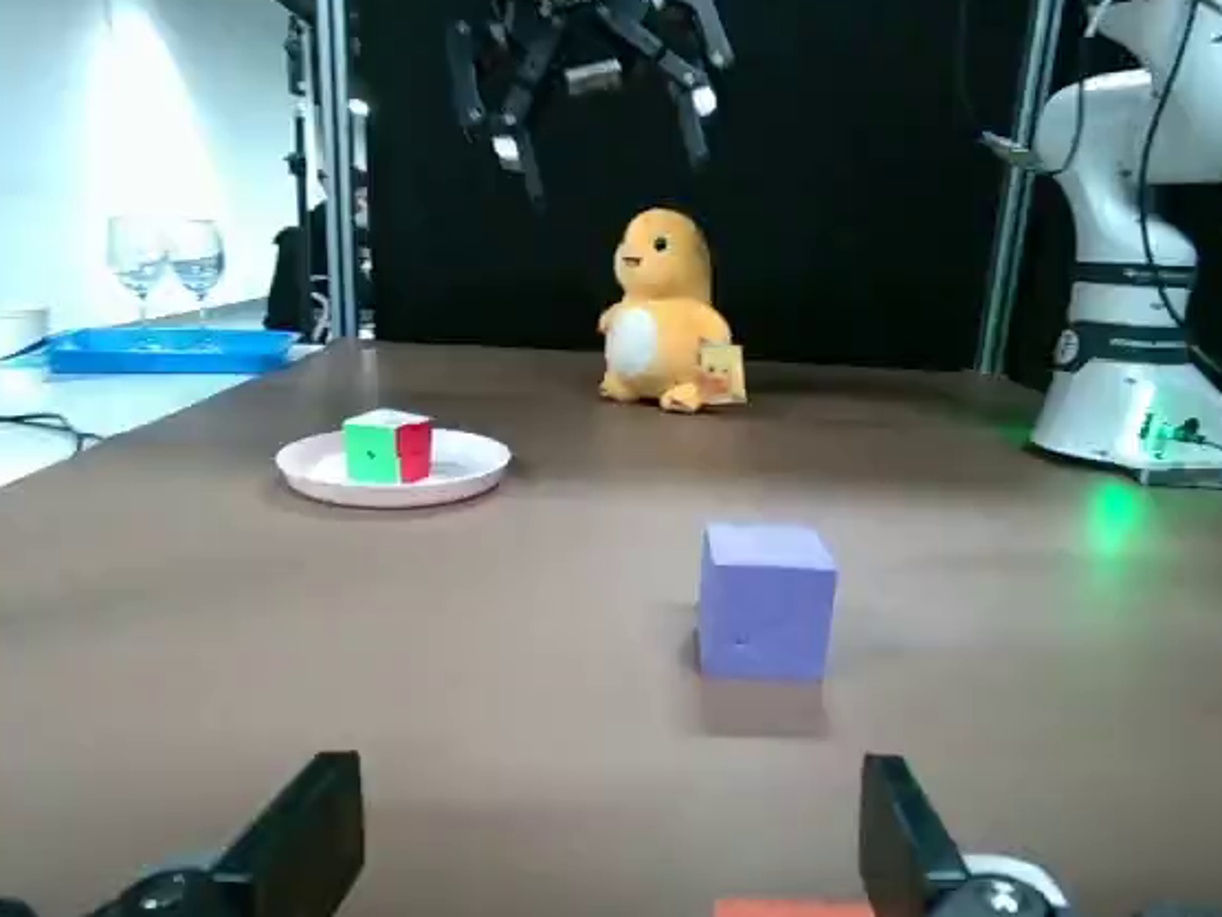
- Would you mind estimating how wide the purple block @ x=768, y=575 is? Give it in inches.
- 2.5 in
